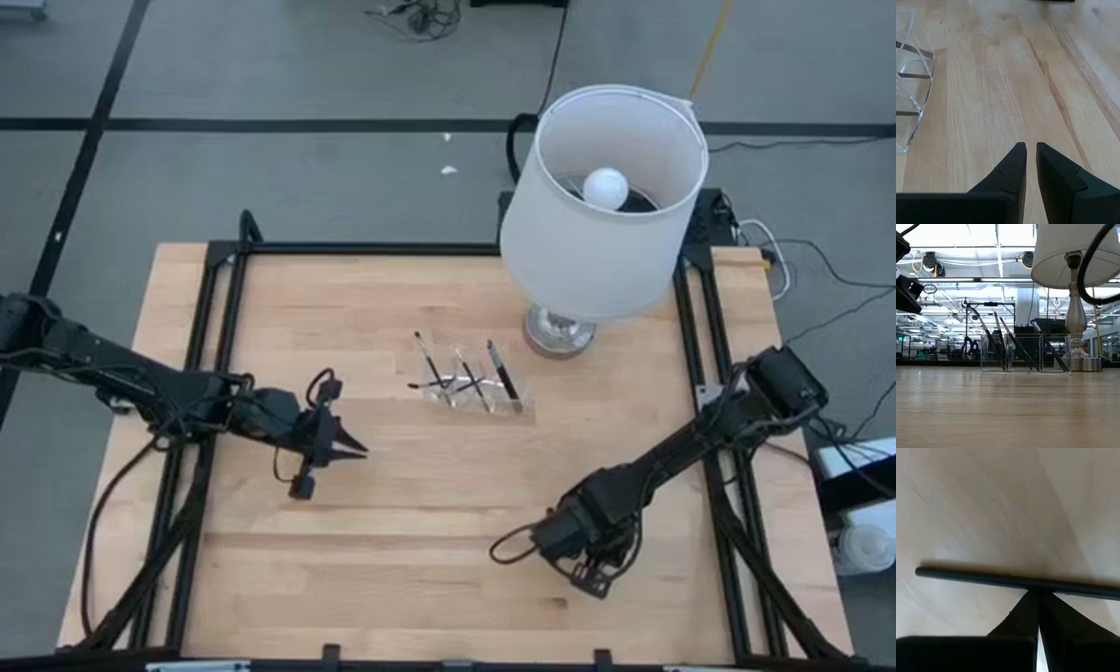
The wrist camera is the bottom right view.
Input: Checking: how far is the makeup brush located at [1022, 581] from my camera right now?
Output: It's about 9.3 centimeters away.
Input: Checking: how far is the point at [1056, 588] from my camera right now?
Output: It's about 8.9 centimeters away.
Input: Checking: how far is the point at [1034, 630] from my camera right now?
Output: It's about 6.2 centimeters away.
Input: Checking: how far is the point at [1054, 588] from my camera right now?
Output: It's about 9.0 centimeters away.
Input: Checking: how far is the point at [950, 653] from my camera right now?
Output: It's about 3.6 centimeters away.
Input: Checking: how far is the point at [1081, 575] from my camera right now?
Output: It's about 8.5 centimeters away.
